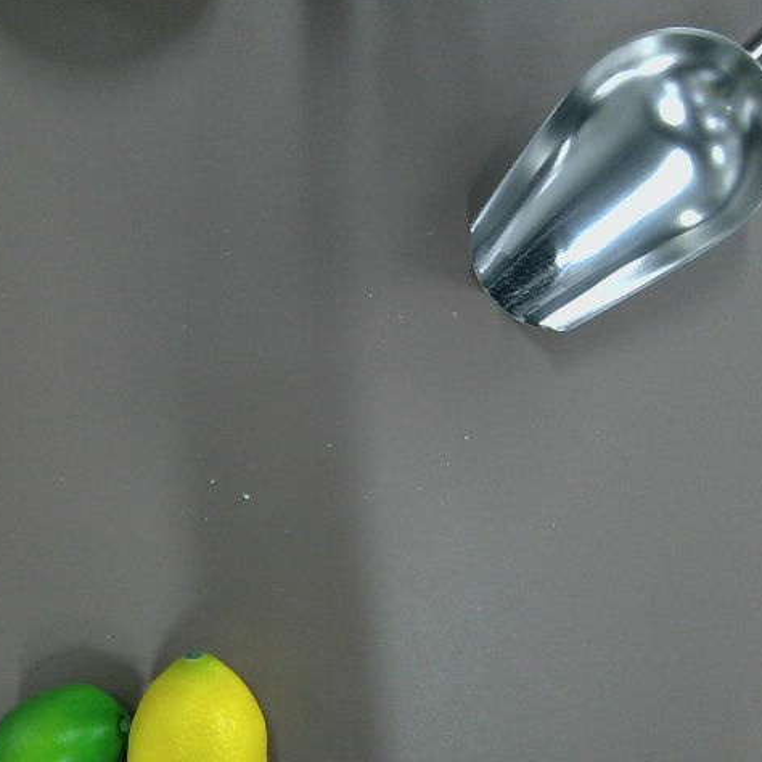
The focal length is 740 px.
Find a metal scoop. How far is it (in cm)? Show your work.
Location: (656, 158)
Endpoints: (597, 63), (750, 216)
Apparent size = sqrt((750 - 597)^2 + (216 - 63)^2) = 216 px
Actual size: about 9.7 cm
Distance = focal length * actual size / apparent size = 740 * 9.7 / 216 = 33.2 cm
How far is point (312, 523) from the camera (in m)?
0.383
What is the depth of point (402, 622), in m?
0.379
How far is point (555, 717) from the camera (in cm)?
37.3
